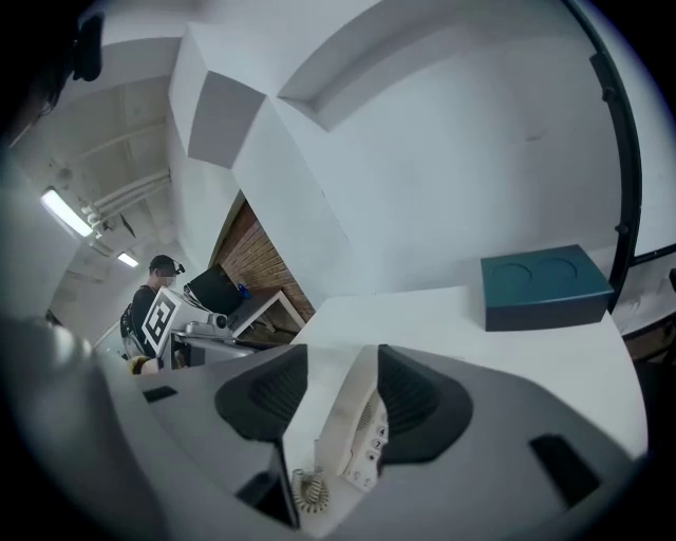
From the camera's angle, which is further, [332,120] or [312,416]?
[332,120]

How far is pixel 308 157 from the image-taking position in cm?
39.0

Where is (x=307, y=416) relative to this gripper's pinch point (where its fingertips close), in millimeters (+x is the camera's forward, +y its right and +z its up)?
(149, -62, -251)

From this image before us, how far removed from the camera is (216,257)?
2.069 meters

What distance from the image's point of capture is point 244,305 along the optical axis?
4.528ft

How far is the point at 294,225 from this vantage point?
1.790ft

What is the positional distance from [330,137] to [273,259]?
3.102 ft

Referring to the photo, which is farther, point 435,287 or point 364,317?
point 435,287

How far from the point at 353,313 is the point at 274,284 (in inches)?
43.88

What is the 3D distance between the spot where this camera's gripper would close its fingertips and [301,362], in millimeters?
25

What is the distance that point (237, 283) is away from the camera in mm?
2117

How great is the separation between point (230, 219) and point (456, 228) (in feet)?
4.439

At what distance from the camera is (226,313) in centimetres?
133.1

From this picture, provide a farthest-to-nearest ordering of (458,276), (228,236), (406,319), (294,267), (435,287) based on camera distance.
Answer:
1. (228,236)
2. (294,267)
3. (435,287)
4. (458,276)
5. (406,319)

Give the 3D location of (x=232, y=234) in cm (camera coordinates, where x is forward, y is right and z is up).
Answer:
(132.3, -102.3, 33.3)

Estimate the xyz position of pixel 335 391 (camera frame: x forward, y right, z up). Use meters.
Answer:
(0.290, -0.012, -0.259)

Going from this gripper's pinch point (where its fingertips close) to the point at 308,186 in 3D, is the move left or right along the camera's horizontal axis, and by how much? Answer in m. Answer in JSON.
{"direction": "left", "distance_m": 0.086}

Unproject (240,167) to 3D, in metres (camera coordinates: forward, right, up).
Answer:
(0.523, -0.412, 0.416)

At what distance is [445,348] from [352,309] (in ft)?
1.022

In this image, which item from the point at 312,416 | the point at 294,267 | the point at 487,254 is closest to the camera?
the point at 312,416

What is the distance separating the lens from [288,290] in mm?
1299

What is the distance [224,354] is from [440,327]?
362 millimetres

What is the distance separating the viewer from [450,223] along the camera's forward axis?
44.7cm

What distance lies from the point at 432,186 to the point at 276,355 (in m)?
0.549

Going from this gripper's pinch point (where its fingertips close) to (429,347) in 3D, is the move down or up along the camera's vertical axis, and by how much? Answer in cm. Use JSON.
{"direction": "down", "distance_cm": 10.0}

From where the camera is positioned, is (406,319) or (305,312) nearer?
(406,319)

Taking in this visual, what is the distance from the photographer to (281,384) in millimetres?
69
